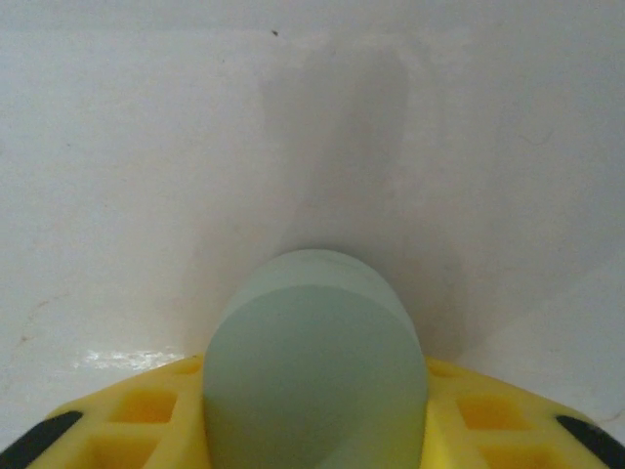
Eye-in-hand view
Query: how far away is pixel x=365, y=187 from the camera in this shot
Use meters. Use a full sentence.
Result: The distance from the camera to pixel x=365, y=187 is 0.079 meters.
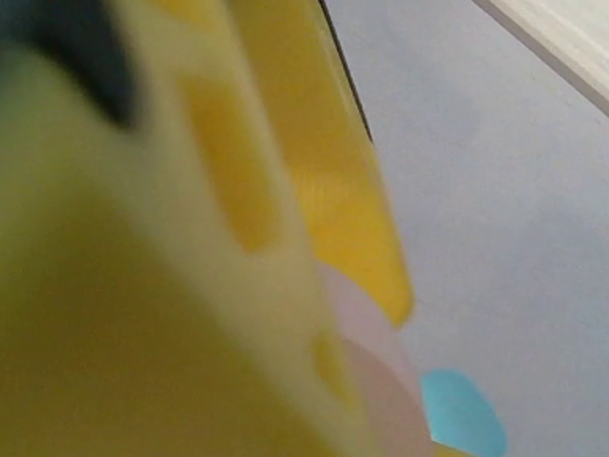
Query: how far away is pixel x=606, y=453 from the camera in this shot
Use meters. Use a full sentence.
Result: The distance from the camera to pixel x=606, y=453 is 0.374 meters.
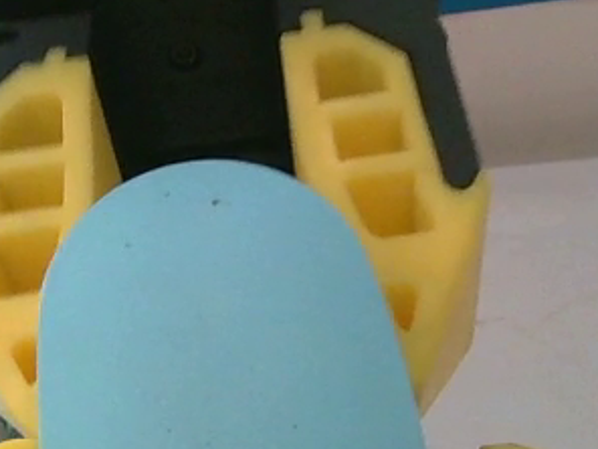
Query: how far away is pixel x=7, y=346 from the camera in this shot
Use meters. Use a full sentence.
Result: The distance from the camera to pixel x=7, y=346 is 0.101 meters.
